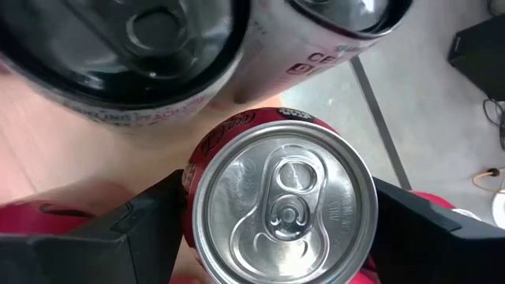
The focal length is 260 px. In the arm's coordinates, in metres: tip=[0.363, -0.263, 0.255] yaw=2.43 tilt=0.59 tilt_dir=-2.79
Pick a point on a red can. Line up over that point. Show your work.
Red can: at (280, 206)
Spot straight below the gripper: (275, 183)
Gap right in the picture ≈ -0.013 m
Gap up in the picture ≈ -0.006 m
Picture right, in the arm's axes = (cos(yaw), sin(yaw)) = (cos(2.43), sin(2.43)) = (-0.757, 0.653)
Picture up, in the arm's axes = (-sin(yaw), cos(yaw)) = (-0.653, -0.757)
Move = gap right · picture right + gap up · picture up = -0.013 · (-0.757, 0.653) + (-0.006) · (-0.653, -0.757) = (0.014, -0.004) m
Goal = tip + move = (0.363, -0.263) + (0.014, -0.004) = (0.377, -0.267) m
Length of the move = √(0.014² + (-0.004)²) = 0.015 m
Lined up before moving (within 0.02 m)? 0.015 < 0.02, so yes
